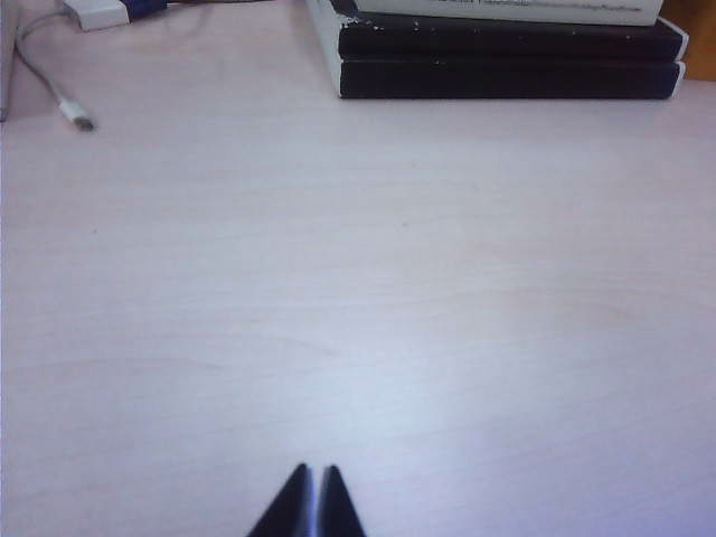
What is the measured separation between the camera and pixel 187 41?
16.50 inches

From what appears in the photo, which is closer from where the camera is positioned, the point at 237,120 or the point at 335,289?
the point at 335,289

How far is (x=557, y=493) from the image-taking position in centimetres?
18.7

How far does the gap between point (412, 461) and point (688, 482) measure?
10.7 centimetres

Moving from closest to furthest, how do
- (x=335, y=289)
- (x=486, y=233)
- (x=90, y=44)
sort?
1. (x=335, y=289)
2. (x=486, y=233)
3. (x=90, y=44)

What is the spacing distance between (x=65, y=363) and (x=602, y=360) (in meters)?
0.23

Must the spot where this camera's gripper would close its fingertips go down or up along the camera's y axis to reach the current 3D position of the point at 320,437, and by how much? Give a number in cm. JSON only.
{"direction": "down", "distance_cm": 2.6}

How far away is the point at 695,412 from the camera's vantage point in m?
0.22

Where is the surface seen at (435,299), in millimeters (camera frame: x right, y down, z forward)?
(33, 14, 249)

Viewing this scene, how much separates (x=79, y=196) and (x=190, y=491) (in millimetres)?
180

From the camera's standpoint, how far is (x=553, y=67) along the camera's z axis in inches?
15.84

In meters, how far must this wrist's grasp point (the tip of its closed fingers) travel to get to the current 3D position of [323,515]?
0.09

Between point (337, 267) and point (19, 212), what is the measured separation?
16.6 cm

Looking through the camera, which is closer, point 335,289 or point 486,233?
point 335,289

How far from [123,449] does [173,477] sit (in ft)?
0.07

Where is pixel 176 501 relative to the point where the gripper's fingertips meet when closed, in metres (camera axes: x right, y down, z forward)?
(-0.055, 0.041, 0.078)

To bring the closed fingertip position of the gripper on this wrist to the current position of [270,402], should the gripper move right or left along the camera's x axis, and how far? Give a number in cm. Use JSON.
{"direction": "left", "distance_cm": 2.9}

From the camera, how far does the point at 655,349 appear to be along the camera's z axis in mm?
240

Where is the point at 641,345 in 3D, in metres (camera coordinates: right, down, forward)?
(0.129, 0.036, 0.241)

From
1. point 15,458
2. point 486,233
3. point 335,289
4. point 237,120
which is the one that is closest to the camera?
point 15,458

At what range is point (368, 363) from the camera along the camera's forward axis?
219 millimetres

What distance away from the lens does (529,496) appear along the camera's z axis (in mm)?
186

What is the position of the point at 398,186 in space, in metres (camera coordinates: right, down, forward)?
(0.019, -0.051, 0.311)

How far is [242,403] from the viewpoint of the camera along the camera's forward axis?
0.657 ft

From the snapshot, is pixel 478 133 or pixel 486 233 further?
pixel 478 133

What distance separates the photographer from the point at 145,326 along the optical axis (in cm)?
22.1

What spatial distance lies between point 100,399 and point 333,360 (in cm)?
9.1
